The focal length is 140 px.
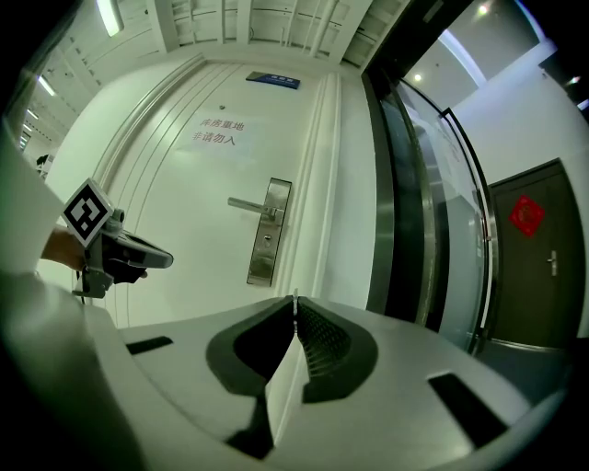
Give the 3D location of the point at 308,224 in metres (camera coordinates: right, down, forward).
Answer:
(0.035, -0.020, 0.394)

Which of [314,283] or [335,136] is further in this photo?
[335,136]

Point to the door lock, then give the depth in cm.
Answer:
(267, 230), 40.4 cm

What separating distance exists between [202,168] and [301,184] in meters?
0.346

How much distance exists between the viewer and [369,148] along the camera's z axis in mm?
519

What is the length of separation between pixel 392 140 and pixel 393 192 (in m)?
0.270

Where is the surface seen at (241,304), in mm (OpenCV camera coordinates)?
(-160, 211, 365)

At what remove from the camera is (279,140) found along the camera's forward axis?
468 mm

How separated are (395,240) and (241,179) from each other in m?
0.522

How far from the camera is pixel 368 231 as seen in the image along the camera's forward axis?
0.450 m

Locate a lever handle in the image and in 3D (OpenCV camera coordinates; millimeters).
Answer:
[250,204], at (-119, -71, 349)

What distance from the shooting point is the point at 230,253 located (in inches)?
15.11

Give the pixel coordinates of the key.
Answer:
(295, 299)

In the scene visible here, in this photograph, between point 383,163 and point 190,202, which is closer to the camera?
point 190,202

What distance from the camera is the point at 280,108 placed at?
49.7cm

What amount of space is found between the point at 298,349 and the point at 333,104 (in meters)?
0.960

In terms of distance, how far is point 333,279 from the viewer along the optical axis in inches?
15.58

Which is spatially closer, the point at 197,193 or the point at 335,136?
the point at 197,193

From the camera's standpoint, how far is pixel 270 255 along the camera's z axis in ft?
1.295

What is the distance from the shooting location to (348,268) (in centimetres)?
41.4
